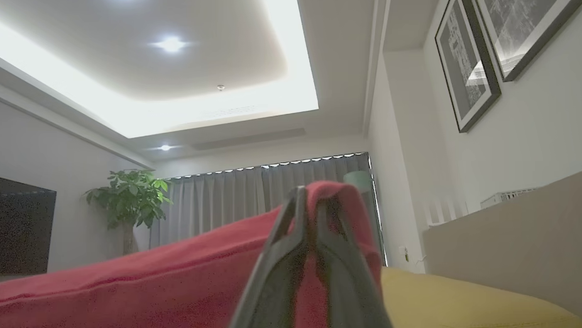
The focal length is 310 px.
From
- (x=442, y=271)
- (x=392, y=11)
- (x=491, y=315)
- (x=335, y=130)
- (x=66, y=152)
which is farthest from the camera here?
(x=335, y=130)

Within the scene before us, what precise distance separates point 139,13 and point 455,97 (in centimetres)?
212.6

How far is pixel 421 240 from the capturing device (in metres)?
1.790

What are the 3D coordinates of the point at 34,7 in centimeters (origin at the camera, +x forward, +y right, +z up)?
(211.5, -171.2, 104.8)

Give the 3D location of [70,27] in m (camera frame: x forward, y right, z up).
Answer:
(2.301, -1.596, 0.987)

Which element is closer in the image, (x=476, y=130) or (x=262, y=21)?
(x=476, y=130)

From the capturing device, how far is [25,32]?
2.316 metres

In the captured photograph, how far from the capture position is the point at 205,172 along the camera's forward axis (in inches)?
173.70

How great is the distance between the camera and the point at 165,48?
2540 millimetres

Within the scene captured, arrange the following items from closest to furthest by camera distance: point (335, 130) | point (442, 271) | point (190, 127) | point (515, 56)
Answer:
point (515, 56), point (442, 271), point (190, 127), point (335, 130)

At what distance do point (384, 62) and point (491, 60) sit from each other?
3.371 ft

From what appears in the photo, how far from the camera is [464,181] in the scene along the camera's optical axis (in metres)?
1.686

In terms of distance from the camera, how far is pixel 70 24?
228.0cm

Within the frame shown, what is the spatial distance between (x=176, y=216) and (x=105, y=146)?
125.3cm

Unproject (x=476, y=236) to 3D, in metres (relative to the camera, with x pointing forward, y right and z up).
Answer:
(1.007, 0.628, -0.246)

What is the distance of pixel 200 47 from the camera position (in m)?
2.531

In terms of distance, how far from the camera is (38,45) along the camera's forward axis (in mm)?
2448

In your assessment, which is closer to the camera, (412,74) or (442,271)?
(442,271)

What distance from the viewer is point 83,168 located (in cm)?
330.0

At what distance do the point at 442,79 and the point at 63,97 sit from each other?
10.575ft

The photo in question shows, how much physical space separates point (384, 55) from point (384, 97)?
1.073 ft

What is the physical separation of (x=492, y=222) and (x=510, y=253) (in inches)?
4.47

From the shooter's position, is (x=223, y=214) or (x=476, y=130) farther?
(x=223, y=214)
